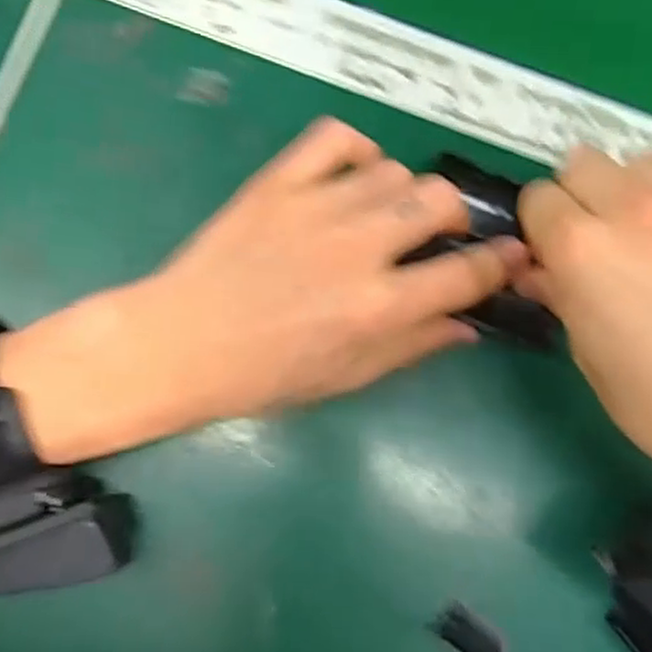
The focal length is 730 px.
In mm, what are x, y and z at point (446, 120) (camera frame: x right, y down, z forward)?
(58, -98, 337)

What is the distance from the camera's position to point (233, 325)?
25.5cm

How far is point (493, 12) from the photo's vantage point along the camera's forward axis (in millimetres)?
497

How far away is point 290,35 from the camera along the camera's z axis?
13.57 inches

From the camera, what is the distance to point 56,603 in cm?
31.7

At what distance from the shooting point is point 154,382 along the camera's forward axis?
260 mm

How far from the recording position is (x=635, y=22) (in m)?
0.459

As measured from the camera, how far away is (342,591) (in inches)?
14.03

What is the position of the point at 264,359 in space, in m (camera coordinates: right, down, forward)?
(-0.020, 0.011, 0.256)

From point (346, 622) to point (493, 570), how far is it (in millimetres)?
74

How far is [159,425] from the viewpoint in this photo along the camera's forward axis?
10.49 inches

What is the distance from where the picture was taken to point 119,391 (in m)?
0.261

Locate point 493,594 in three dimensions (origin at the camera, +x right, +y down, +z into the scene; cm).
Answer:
(7.8, 12.3, 33.7)
